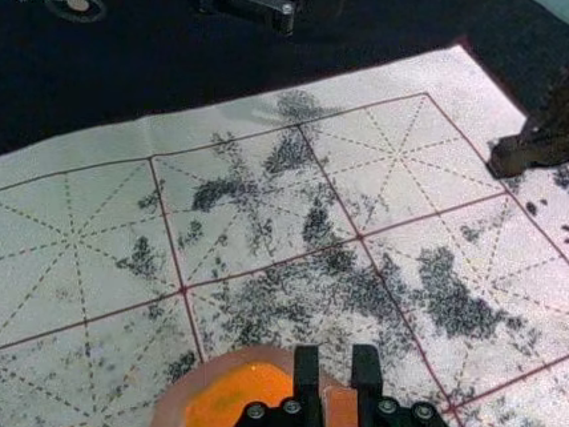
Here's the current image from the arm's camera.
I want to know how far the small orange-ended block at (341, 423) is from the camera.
14 cm.
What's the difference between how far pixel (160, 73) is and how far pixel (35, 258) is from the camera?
10 cm.
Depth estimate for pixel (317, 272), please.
28 cm.
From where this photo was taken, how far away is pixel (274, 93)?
37 cm.
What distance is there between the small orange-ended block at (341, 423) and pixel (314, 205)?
17 cm.
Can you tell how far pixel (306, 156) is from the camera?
33 cm.
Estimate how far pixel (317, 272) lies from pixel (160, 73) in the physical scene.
20 cm.
